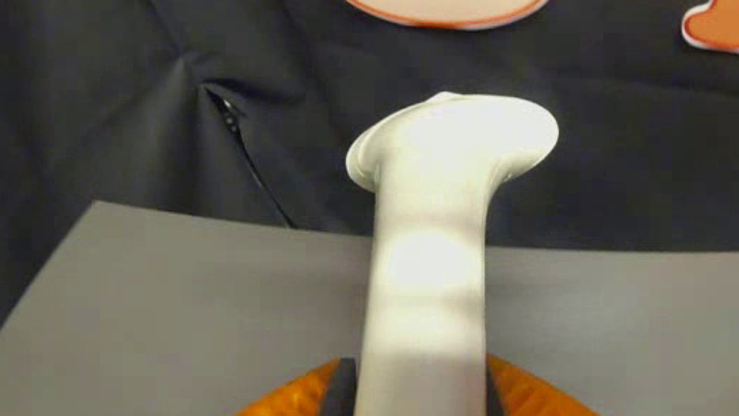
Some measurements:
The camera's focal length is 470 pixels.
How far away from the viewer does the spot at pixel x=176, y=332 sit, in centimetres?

22.8

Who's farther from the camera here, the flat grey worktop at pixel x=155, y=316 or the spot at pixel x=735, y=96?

spot at pixel x=735, y=96

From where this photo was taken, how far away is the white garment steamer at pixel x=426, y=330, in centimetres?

13.3

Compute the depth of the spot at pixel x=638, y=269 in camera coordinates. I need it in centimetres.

21.8

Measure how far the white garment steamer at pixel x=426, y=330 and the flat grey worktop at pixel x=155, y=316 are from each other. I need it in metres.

0.175

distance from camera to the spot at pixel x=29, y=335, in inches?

9.3

